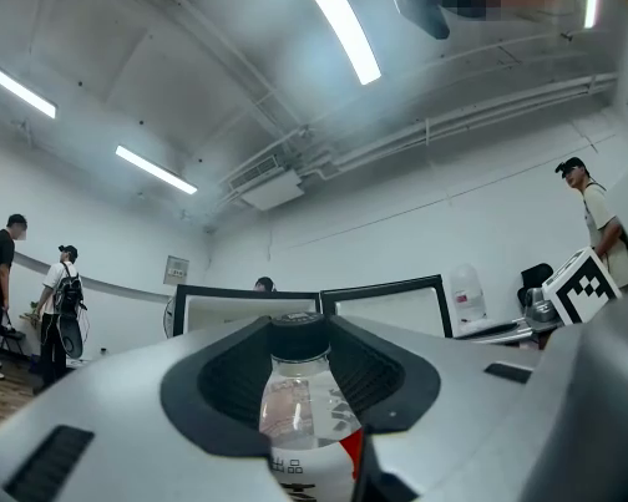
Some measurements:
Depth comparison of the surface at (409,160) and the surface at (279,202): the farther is the surface at (279,202).
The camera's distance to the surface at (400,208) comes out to 228 cm.
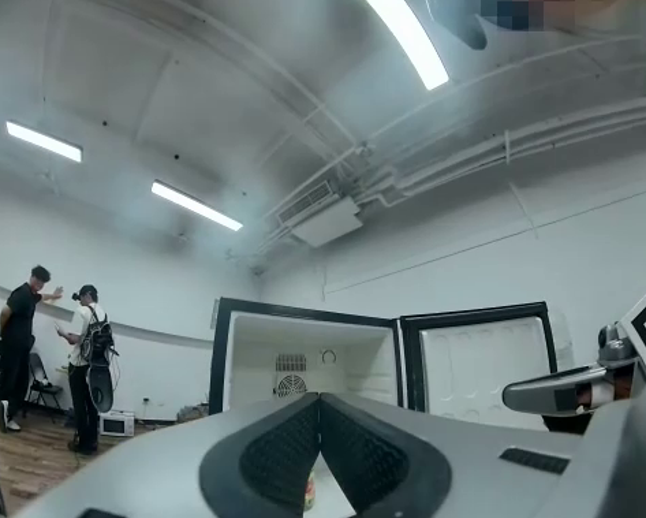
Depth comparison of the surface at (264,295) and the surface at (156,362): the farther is the surface at (264,295).
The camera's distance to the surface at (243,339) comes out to 49 cm.
